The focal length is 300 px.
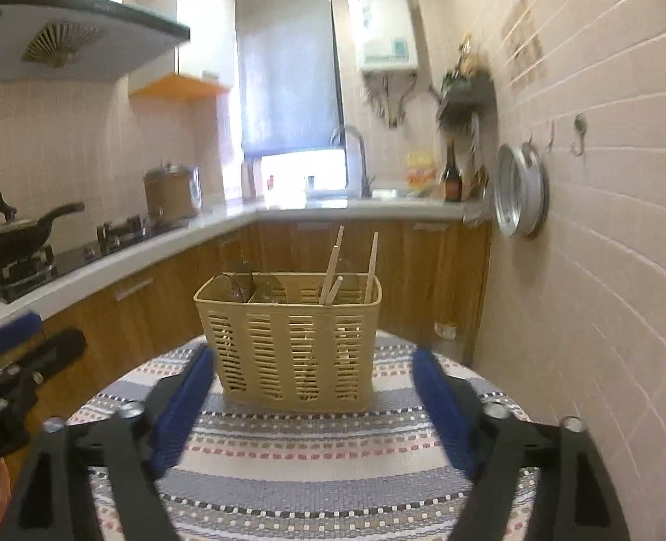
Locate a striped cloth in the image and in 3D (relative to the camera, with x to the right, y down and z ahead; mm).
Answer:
(318,472), at (-12, 194, 242)

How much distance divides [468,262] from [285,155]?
4.189 feet

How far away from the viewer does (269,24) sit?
1460 mm

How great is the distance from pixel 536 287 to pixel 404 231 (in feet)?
2.05

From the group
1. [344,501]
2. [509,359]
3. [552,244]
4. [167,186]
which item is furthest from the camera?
[167,186]

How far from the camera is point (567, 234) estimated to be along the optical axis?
48.8 centimetres

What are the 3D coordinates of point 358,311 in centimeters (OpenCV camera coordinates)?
(2.3, 3.7, 26.7)

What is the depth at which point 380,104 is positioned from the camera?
4.980 feet

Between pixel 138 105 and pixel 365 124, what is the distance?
1.27 meters

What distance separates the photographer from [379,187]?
5.636ft

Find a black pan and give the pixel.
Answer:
(18,239)

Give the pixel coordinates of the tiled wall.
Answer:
(610,297)

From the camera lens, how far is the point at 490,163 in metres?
0.98

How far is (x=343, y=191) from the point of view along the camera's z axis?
1.71 metres

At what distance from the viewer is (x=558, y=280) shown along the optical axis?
1.741 ft

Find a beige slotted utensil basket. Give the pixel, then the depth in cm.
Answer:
(289,341), 28.2 cm

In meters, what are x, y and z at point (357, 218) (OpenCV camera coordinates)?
(0.100, -0.214, 1.226)

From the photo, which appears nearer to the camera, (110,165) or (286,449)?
(286,449)

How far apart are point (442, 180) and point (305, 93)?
103.7 cm

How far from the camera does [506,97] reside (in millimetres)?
736

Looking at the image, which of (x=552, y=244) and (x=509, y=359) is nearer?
(x=552, y=244)
